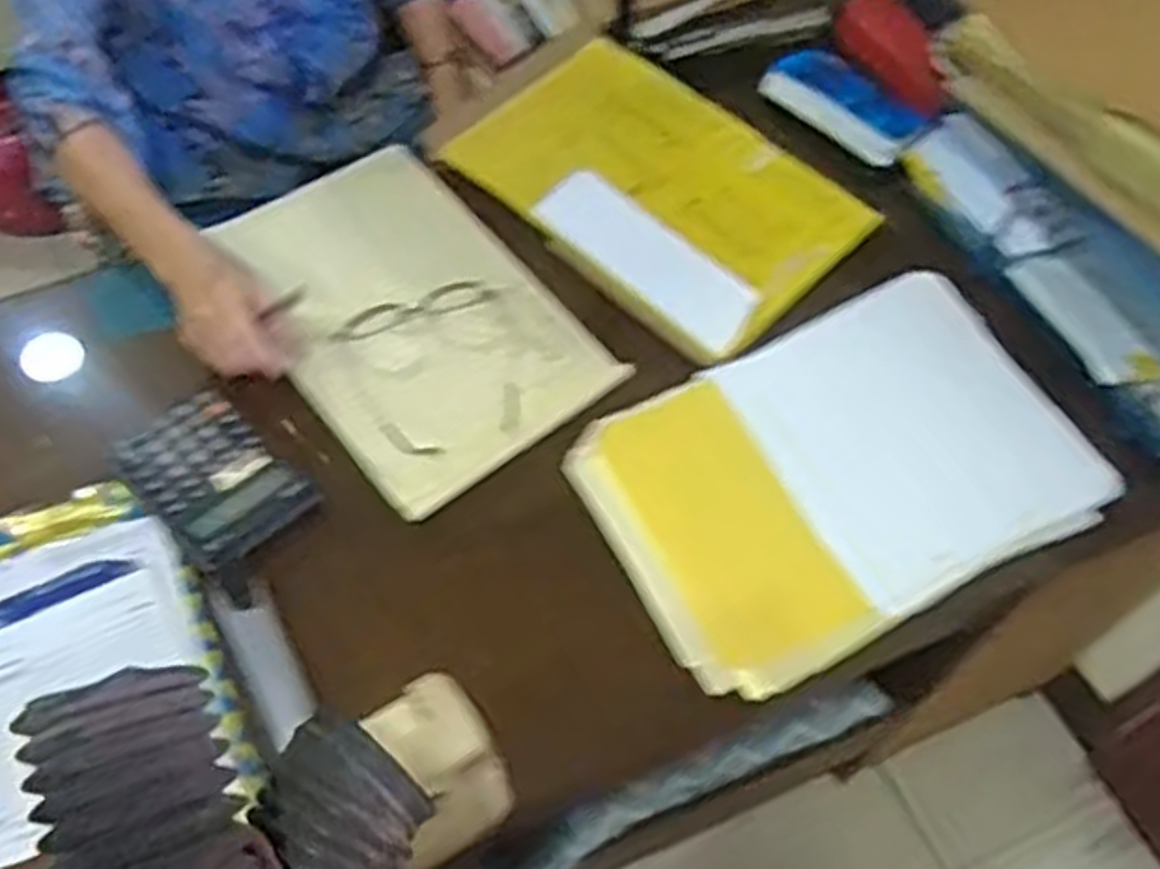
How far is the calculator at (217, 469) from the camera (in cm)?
84.1
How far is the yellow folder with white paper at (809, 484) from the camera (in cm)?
85.6
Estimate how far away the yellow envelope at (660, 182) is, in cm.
102.3
